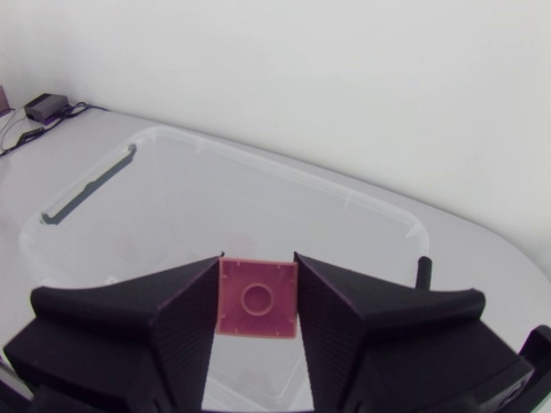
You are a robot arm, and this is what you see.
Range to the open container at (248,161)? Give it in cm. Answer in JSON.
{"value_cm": 22.2}
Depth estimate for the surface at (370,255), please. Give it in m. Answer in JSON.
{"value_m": 0.219}
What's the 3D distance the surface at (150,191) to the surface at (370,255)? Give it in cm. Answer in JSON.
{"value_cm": 23.6}
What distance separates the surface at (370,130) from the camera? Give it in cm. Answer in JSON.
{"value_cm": 42.9}
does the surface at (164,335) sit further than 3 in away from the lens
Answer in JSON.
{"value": false}
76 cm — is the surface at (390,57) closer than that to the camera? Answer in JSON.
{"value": true}
